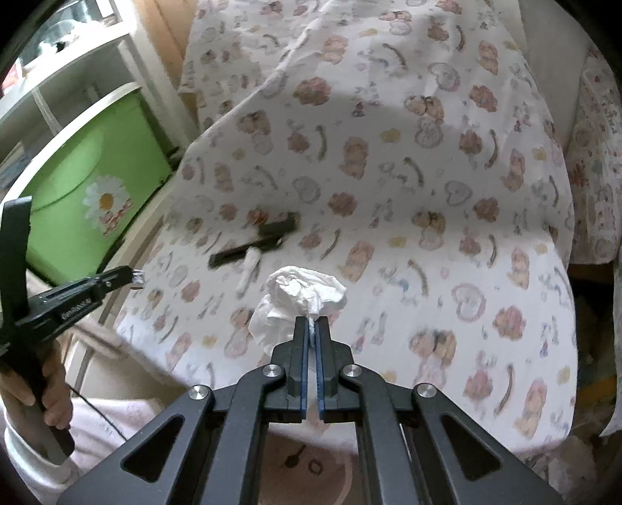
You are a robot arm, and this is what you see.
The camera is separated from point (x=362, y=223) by 0.25 metres.
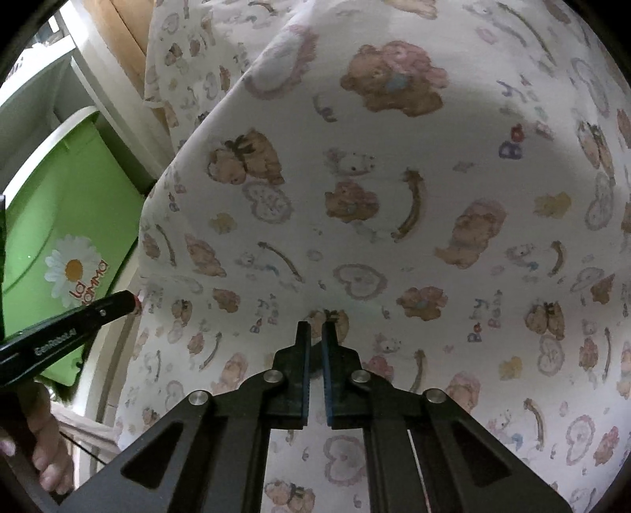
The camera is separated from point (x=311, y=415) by 0.14 metres.
